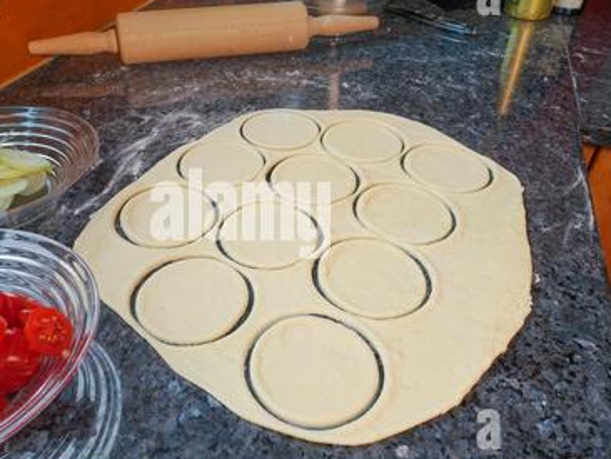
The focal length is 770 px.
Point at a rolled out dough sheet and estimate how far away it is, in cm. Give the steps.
Position in the image: (329, 281)
Opposite edges: (75, 247), (530, 284)
Apparent size = sqrt((530 - 75)^2 + (284 - 247)^2) = 457 px
Actual size ≈ 37.2 cm
Distance = focal length * actual size / apparent size = 770 * 37.2 / 457 = 62.7 cm
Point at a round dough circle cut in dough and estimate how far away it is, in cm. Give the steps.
Position in the image: (314, 373)
Opposite edges: (251, 358), (379, 388)
Apparent size = sqrt((379 - 251)^2 + (388 - 358)^2) = 131 px
Actual size ≈ 9.5 cm
Distance = focal length * actual size / apparent size = 770 * 9.5 / 131 = 55.8 cm
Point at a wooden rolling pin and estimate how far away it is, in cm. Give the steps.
Position in the image: (206, 32)
Opposite edges: (29, 45), (376, 19)
Apparent size = sqrt((376 - 29)^2 + (45 - 19)^2) = 348 px
Actual size ≈ 41.3 cm
Distance = focal length * actual size / apparent size = 770 * 41.3 / 348 = 91.4 cm
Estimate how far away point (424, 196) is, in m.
0.70
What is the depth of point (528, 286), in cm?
61.1
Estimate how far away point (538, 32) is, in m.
1.04
